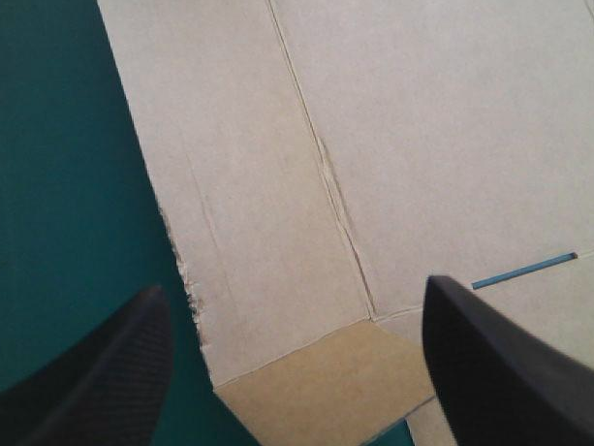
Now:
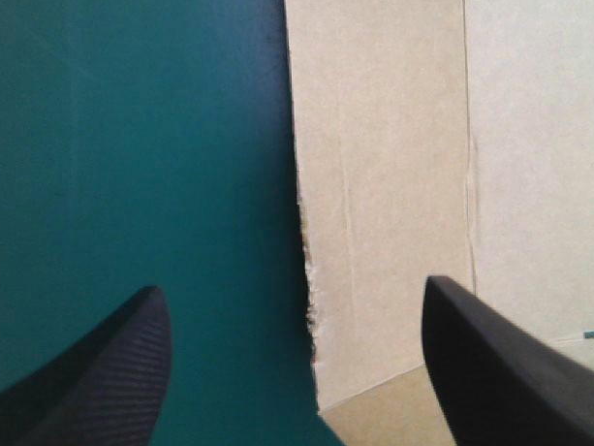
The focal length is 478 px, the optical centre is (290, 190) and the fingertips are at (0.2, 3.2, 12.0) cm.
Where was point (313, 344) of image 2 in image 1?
[196, 329]
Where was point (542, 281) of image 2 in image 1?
[417, 246]
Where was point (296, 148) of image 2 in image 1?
[147, 169]
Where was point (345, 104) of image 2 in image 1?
[187, 131]
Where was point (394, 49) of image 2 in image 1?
[224, 84]
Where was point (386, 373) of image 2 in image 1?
[280, 350]
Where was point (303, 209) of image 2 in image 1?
[165, 217]
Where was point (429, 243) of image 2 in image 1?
[299, 231]
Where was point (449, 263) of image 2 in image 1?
[325, 245]
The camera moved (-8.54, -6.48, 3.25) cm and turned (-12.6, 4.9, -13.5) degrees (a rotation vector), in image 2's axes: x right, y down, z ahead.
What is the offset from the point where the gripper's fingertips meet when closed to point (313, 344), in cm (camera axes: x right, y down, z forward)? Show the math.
Same point in image 1: (196, 329)
Lens distortion: small
With the camera's turn undone = (196, 329) rotated by (12.6, -4.9, 13.5) degrees = (139, 193)
Shift in x = 139 - 313 = -174 px
Pixels from centre = 139 - 290 = -151 px
Depth = (focal length * move right - pixels from centre * move ahead) / shift = (478 * (-8.54) - (-151) * 3.25) / (-174) = (-4082.12 - (-490.75)) / (-174) = -3591.37 / (-174) = 20.6 cm
Right of the camera = (x - centre x) * depth / focal length = (313 - 290) * 20.6 / 478 = 1.0 cm
Down from the camera = (y - centre y) * depth / focal length = (344 - 190) * 20.6 / 478 = 6.6 cm
Offset = (right, down, depth) - fingertips = (1.0, 6.6, 20.6) - (0.2, 3.2, 12.0) = (0.8, 3.4, 8.6) cm
Between the fingers? no
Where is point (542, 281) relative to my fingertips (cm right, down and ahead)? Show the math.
Same point in image 1: (417, 246)
Lens distortion: small
With the camera's turn undone = (417, 246) rotated by (12.6, -4.9, 13.5) degrees = (370, 164)
Shift in x = 370 - 542 = -172 px
Pixels from centre = 370 - 290 = 80 px
Depth = (focal length * move right - pixels from centre * move ahead) / shift = (478 * (-8.54) - 80 * 3.25) / (-172) = (-4082.12 - 260) / (-172) = -4342.12 / (-172) = 25.2 cm
Right of the camera ~ 13.1 cm
Down from the camera ~ 4.8 cm
Offset = (right, down, depth) - fingertips = (13.1, 4.8, 25.2) - (0.2, 3.2, 12.0) = (12.9, 1.6, 13.2) cm
Between the fingers? no
